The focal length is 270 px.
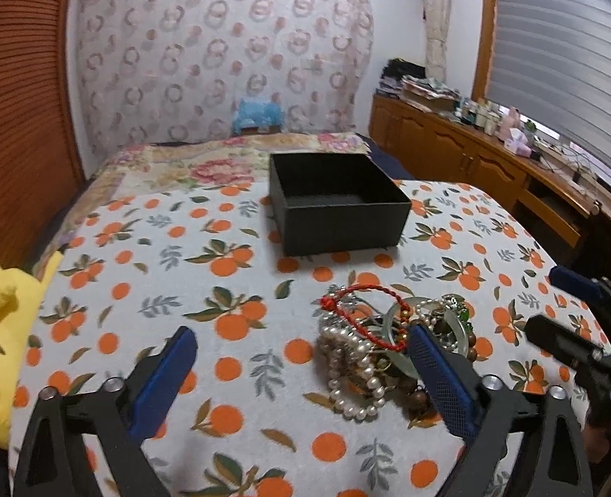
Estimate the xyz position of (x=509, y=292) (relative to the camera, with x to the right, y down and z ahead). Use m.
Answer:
(0.237, 0.050, 0.244)

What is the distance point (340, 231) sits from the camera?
25.5cm

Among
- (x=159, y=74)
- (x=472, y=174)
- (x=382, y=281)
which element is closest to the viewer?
(x=382, y=281)

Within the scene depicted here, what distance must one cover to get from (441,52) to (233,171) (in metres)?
1.891

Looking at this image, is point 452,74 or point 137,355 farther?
point 452,74

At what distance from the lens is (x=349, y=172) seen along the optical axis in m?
0.349

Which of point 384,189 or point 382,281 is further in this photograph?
point 384,189

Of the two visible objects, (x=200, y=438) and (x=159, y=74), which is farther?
(x=159, y=74)

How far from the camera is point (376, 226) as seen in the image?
0.260 metres

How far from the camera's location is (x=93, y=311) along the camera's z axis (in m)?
0.187

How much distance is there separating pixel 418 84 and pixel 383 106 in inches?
19.30

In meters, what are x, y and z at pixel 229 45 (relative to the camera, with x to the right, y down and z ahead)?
(-0.543, -1.475, 1.492)

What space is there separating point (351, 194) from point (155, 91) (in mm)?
1959

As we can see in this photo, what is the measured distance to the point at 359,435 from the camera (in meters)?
0.141

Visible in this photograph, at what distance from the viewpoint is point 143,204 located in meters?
0.317

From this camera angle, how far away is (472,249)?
29.8 cm

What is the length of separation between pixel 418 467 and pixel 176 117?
7.255 ft

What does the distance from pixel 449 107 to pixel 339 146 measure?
3.134 feet

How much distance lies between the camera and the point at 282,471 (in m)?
0.120

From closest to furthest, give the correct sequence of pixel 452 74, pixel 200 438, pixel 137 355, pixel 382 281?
pixel 200 438 < pixel 137 355 < pixel 382 281 < pixel 452 74

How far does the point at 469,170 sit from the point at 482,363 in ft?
4.805

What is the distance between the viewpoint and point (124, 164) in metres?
1.019

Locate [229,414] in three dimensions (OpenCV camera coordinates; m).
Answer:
(-0.049, 0.107, 0.146)
